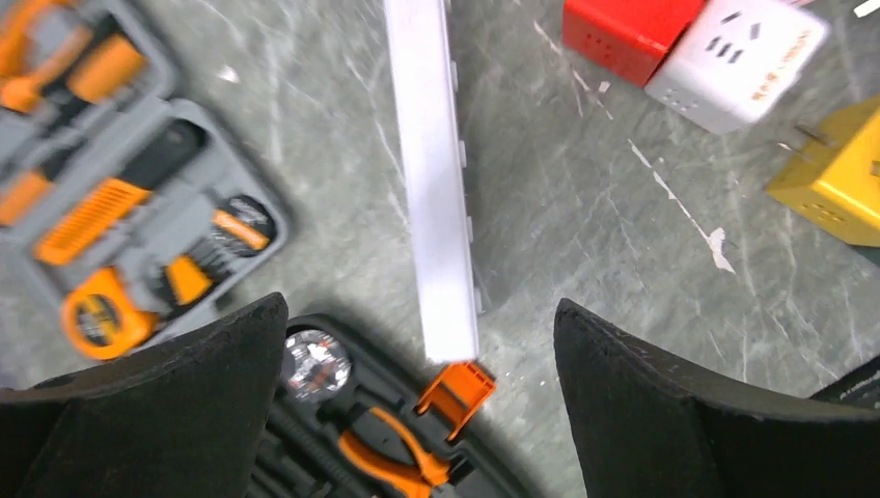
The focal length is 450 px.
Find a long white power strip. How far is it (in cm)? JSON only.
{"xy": [432, 149], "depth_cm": 23.4}
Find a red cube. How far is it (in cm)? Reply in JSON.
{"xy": [625, 31], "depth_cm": 22.6}
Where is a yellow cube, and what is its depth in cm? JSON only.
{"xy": [826, 186], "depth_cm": 23.2}
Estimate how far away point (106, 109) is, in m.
0.31
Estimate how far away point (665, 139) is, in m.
0.29
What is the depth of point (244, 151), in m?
0.33
